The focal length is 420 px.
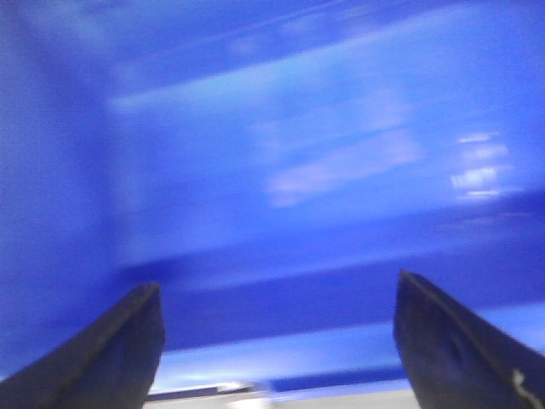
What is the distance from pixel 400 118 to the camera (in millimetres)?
354

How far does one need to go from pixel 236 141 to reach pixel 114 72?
0.503 feet

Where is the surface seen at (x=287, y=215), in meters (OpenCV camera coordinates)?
(0.010, 0.017, 0.374)

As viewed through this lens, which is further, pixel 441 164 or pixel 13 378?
pixel 441 164

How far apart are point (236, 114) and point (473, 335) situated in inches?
13.24

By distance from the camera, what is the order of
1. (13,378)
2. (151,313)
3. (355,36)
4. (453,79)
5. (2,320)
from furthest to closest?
(355,36) → (453,79) → (2,320) → (151,313) → (13,378)

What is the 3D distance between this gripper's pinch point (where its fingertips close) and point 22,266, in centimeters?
22.1

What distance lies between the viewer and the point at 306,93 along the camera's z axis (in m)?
0.379

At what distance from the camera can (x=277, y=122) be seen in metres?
0.380

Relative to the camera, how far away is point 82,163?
0.348 metres

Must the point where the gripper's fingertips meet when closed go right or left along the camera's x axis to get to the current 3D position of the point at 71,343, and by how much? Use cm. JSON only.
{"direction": "left", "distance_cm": 4.2}

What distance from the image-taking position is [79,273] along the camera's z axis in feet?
1.033

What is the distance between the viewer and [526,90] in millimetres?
330

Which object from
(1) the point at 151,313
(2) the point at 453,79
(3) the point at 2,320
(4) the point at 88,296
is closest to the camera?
(1) the point at 151,313

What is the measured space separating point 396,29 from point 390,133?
3.70 inches

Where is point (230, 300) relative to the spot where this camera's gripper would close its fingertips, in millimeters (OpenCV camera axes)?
(-38, 55, 229)

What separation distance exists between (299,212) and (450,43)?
0.626ft

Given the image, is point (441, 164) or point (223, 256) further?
point (223, 256)

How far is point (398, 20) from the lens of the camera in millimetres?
370

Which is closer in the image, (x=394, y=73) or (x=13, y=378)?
(x=13, y=378)

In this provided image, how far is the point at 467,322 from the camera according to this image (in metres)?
0.087

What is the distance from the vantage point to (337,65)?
14.81 inches

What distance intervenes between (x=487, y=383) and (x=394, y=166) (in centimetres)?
30.0

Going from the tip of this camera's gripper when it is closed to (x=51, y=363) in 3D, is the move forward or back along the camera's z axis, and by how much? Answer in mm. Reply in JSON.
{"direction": "back", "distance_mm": 40}

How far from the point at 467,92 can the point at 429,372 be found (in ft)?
0.980

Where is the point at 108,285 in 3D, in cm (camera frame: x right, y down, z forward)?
(-13.7, 7.3, 34.3)

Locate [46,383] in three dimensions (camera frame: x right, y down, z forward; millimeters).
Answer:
(-38, 31, 70)
